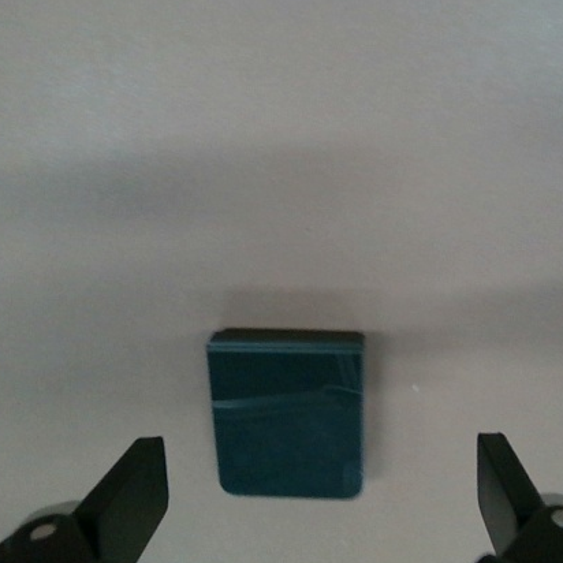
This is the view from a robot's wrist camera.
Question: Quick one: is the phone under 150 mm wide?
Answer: yes

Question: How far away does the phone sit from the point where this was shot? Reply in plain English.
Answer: About 240 mm.

